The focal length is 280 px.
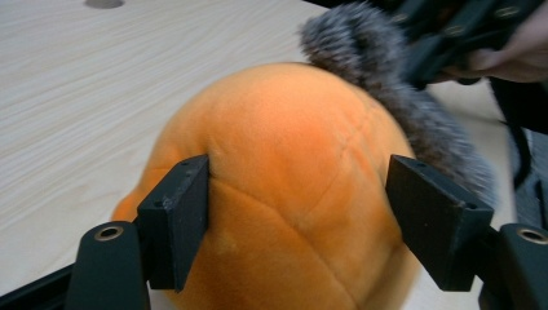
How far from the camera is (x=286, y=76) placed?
0.11 metres

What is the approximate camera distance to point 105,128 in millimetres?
218

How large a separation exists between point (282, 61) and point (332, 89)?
226 mm

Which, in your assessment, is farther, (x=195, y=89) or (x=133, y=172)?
(x=195, y=89)

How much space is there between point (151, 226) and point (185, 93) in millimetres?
219

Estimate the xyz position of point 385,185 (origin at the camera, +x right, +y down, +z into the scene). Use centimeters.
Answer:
(3.8, 1.0, 9.6)

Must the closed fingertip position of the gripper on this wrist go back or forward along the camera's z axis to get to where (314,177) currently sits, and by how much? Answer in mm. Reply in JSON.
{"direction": "back", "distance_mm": 29}

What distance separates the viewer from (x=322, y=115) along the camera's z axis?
0.302ft

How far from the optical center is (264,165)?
0.09m

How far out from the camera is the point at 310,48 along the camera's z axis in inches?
5.29

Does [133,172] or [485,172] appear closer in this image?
[485,172]

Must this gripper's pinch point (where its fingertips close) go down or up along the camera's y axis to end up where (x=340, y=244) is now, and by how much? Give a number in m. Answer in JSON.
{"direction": "down", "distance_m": 0.019}

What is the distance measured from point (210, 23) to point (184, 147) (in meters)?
0.34

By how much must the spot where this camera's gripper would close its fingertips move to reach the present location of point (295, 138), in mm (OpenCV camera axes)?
(-3, -12, -27)

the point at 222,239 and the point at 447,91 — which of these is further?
the point at 447,91

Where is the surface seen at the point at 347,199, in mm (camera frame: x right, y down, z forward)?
(22, 13, 85)

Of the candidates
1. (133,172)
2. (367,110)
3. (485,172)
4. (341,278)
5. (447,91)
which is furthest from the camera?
(447,91)

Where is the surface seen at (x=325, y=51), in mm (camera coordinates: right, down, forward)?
(24, -49, 131)

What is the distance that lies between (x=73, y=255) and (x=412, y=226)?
0.546 ft

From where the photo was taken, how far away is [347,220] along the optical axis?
0.276ft

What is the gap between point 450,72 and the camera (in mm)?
191

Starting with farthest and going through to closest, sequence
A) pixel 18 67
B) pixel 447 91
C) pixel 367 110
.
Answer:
pixel 447 91 > pixel 18 67 > pixel 367 110

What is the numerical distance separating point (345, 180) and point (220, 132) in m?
0.04

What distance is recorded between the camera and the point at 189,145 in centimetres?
9.5

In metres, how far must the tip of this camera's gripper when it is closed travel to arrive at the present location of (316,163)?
0.03

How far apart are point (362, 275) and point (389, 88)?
0.09 m

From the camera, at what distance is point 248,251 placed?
3.29 inches
